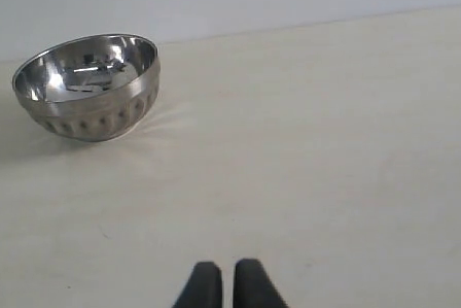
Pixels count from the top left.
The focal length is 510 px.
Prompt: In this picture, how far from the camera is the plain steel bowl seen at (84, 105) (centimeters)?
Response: 42.4

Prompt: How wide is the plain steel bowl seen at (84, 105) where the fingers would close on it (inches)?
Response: 4.7

